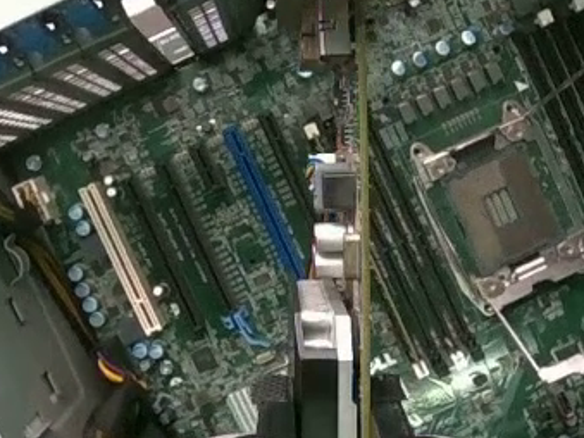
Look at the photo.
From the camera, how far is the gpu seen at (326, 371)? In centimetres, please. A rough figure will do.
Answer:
The depth is 13 centimetres.
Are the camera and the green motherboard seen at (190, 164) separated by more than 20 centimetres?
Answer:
Yes
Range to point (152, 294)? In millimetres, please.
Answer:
The depth is 371 millimetres.
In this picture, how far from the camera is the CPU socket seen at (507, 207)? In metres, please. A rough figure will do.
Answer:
0.37 metres.
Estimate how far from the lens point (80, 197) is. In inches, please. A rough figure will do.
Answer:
Approximately 15 inches.
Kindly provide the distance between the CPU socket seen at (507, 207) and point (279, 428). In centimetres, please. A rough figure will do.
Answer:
approx 28 centimetres
